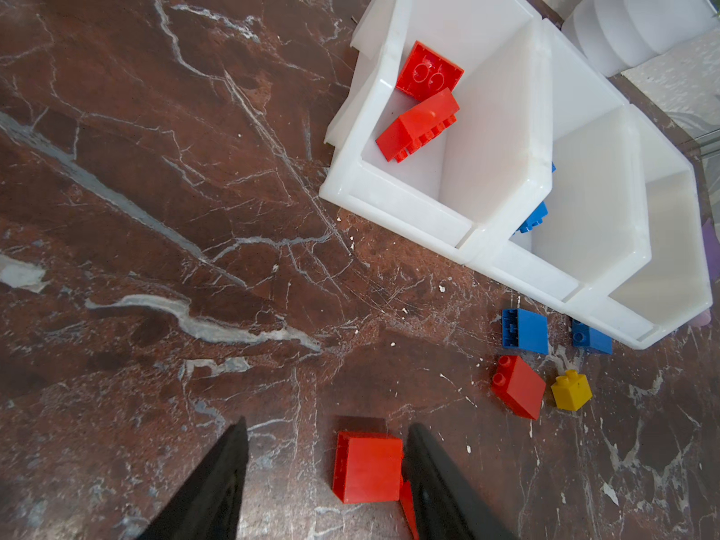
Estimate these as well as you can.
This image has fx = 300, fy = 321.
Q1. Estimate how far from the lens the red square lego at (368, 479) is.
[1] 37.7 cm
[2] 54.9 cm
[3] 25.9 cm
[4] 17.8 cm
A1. [4]

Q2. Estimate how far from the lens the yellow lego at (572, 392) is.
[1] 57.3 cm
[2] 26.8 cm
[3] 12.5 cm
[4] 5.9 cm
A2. [2]

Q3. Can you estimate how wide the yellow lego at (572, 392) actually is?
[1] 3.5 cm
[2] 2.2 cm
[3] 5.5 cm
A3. [1]

